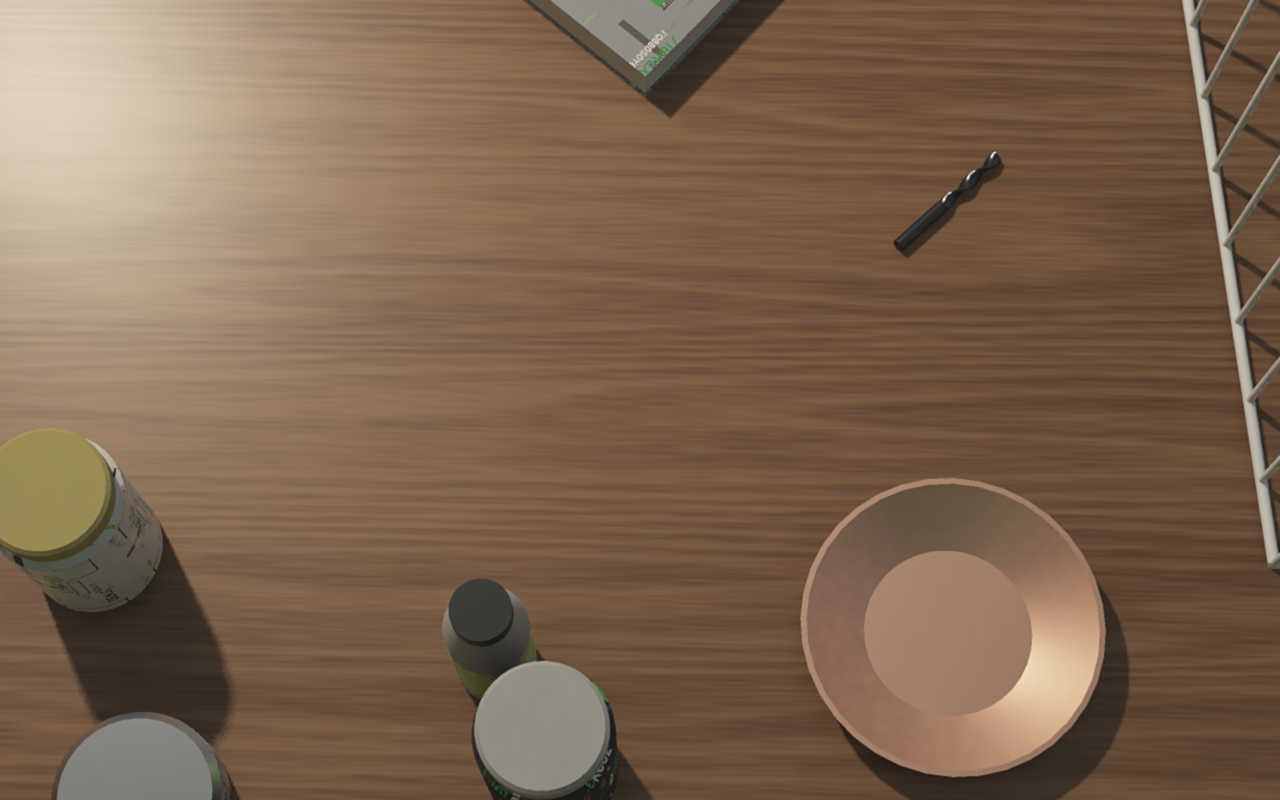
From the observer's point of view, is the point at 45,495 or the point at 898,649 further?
the point at 898,649

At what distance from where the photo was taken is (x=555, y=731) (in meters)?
1.026

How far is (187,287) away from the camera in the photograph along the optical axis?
1.230 meters

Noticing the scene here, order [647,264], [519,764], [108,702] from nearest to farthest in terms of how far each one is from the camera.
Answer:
[519,764]
[108,702]
[647,264]

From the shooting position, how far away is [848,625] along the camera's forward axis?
116.1 centimetres

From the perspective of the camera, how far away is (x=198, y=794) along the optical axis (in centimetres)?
110.8

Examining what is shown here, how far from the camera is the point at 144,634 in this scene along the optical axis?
1169mm

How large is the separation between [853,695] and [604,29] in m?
0.395

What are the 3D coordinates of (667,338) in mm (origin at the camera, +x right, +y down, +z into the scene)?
(15, -34, 1220)

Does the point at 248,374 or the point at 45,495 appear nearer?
the point at 45,495

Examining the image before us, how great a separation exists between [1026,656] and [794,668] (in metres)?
0.120

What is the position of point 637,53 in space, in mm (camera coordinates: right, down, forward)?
(-1, -193, 1245)

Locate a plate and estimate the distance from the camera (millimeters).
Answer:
(953, 627), 1165 millimeters

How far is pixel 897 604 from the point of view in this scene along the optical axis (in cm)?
116.9

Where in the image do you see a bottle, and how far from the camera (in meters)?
(486, 634), 1.043 meters

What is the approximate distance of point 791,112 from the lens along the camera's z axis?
4.141 feet

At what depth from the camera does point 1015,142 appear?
1256mm

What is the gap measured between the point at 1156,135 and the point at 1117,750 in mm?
349

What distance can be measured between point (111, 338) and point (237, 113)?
0.148 m
